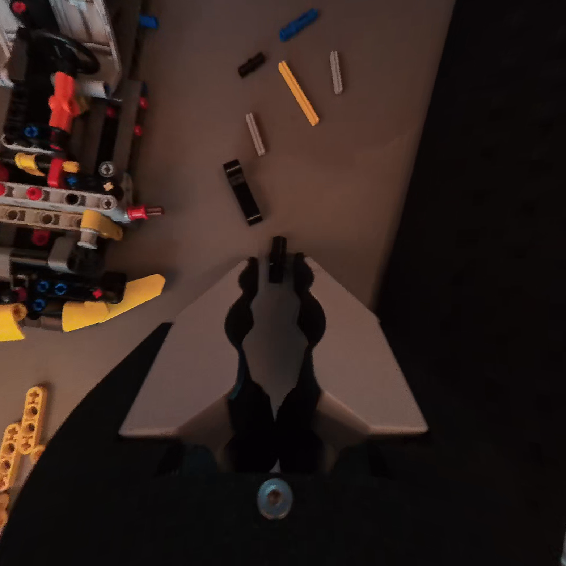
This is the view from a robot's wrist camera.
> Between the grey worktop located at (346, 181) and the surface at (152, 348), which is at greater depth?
grey worktop located at (346, 181)
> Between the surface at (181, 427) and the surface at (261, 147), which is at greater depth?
surface at (261, 147)
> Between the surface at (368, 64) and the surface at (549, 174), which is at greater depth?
surface at (368, 64)
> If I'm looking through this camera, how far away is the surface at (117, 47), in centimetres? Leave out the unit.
15.8
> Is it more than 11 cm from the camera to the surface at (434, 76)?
Yes
